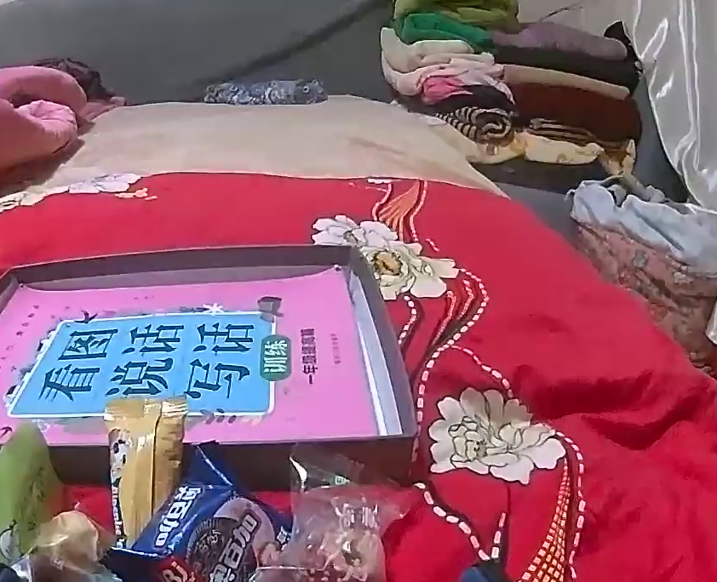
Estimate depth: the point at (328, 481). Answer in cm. Around 20.7 cm.
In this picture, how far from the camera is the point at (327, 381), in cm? Around 31.3 cm.
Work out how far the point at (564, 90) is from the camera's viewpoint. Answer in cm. Around 164.4 cm.
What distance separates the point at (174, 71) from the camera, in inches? Around 74.9 in.
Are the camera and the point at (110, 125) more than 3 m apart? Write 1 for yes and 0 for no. 0
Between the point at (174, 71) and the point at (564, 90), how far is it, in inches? Around 57.0 in.
